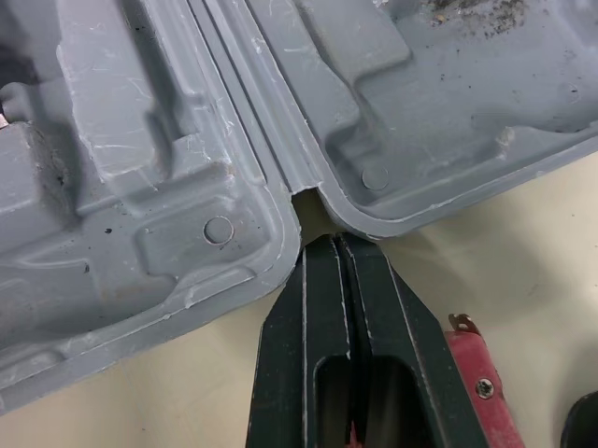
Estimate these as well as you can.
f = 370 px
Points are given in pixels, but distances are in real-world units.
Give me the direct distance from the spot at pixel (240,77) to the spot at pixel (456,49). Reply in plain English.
The distance is about 7.6 centimeters.
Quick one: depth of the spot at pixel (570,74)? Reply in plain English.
Around 12.1 centimeters.
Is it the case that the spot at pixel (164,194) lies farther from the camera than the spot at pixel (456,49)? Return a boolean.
false
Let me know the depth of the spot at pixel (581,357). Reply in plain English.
The spot at pixel (581,357) sits about 10.2 centimeters away.
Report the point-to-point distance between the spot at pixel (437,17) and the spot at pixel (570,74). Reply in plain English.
Roughly 4.9 centimeters.
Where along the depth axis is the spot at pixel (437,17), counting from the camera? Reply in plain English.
It's roughly 12.3 centimeters from the lens.
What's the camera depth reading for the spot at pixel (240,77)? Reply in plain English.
Approximately 9.4 centimeters.
